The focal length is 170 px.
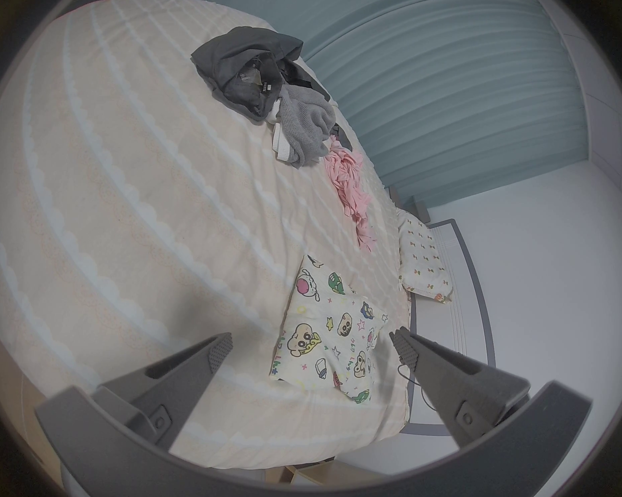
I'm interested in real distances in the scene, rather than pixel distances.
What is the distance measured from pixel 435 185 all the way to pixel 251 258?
1804 millimetres

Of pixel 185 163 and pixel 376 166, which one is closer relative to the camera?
pixel 185 163

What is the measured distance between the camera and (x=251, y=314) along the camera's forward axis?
203 millimetres

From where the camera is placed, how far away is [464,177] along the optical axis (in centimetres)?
119.9

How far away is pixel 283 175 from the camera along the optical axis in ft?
1.044

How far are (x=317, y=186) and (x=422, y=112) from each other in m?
1.323

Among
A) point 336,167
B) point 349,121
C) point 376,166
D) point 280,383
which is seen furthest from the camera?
point 376,166

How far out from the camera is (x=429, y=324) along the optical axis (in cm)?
84.5

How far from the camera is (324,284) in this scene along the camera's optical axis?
289 mm

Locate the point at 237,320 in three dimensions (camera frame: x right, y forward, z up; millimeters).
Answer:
(-87, 185, -85)

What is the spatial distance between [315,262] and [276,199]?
12.7 centimetres

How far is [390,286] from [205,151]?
0.742 metres

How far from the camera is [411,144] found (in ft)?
3.841

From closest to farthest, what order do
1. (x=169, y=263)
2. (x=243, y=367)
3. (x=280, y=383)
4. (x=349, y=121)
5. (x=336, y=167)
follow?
(x=169, y=263) < (x=243, y=367) < (x=280, y=383) < (x=336, y=167) < (x=349, y=121)

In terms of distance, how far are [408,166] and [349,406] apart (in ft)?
5.529

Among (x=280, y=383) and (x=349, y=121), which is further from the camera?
(x=349, y=121)

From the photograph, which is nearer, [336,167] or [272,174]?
[272,174]

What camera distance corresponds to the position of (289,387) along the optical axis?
20.8 centimetres

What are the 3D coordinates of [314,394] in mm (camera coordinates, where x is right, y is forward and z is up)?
(6, 236, -244)

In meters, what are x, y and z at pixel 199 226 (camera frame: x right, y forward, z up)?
(-0.128, 0.178, 0.026)

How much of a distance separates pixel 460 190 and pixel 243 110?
1.905 m

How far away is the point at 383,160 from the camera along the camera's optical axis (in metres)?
1.358

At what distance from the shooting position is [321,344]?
219mm
